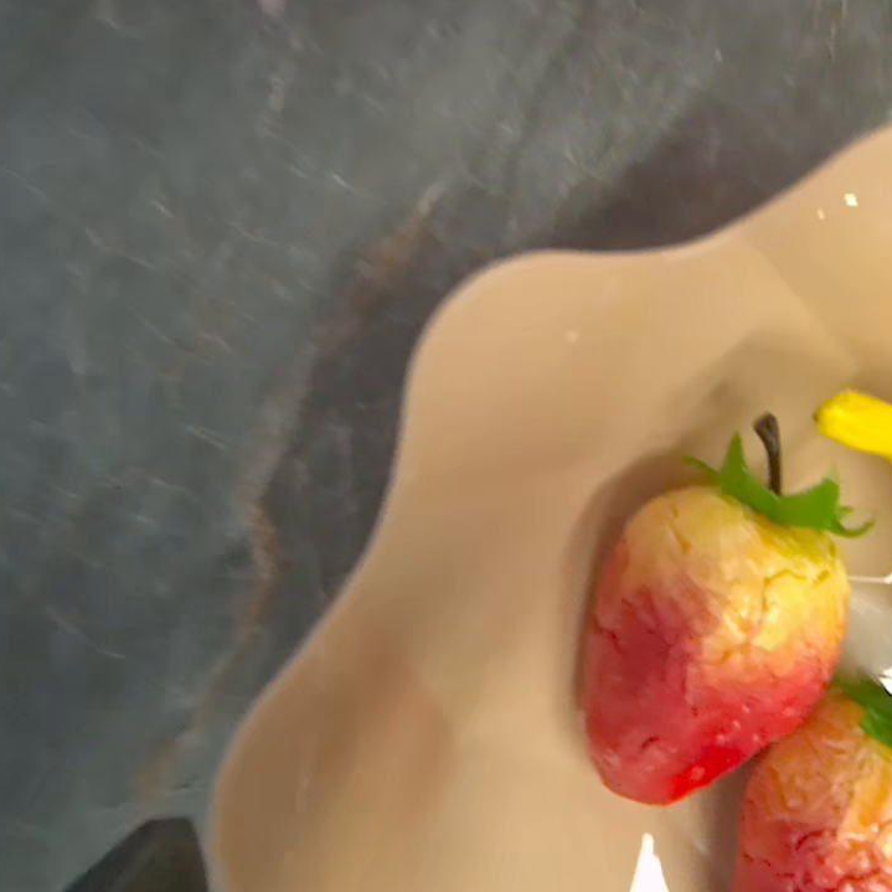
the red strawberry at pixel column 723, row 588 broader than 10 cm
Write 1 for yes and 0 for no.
0
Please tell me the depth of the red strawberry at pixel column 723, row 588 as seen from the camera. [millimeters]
163 mm.
